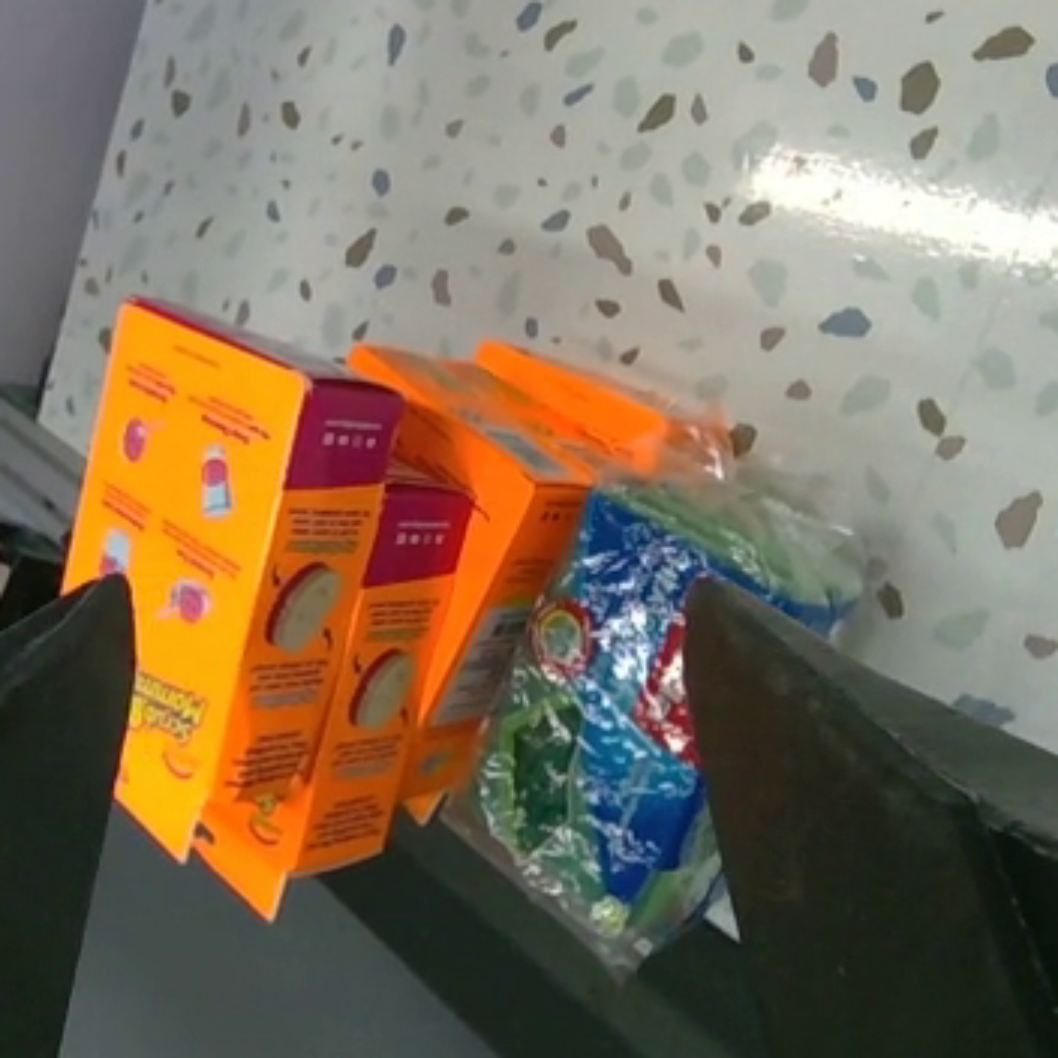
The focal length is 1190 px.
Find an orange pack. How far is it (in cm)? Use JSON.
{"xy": [235, 467], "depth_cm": 34.5}
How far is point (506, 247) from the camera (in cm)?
55.8
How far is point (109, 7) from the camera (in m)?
0.81
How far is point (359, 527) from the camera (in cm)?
35.5
